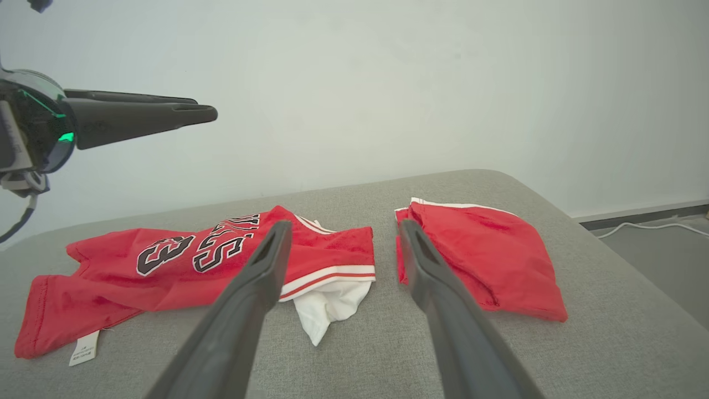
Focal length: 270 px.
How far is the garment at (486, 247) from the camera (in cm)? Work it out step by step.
Physical size: about 17.9 cm
Endpoints: (444, 204), (560, 321)
Size in the image = sqrt((560 - 444)^2 + (321 - 204)^2) = 165 px
Distance from the camera = focal length * physical size / size in the image = 270 * 17.9 / 165 = 29.3 cm
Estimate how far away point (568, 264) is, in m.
0.313
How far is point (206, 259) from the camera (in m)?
0.297
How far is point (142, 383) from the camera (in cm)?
23.8
